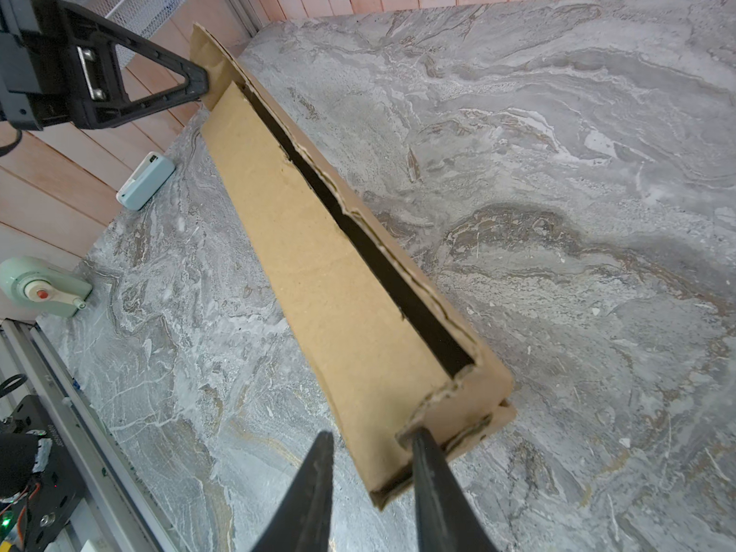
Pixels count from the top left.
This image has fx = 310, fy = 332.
Tell me the distance from the camera to the point at <629, 135>. [mm]
roughly 288 millimetres

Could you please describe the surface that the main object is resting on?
It is resting on a grey surface with a swirling, marble-like pattern.

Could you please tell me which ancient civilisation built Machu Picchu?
The Inca civilisation

Determine whether the box seen at <334, 286> or the point at <333, 139> is closer to the camera.
the box seen at <334, 286>

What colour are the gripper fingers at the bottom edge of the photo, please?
Dark grey or black

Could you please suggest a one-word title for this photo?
Cardboard

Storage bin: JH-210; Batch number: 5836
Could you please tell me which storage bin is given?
The storage bin given is JH-210.

Can you see whether the point at <207, 345> or the point at <555, 513> is farther from the camera?
the point at <207, 345>

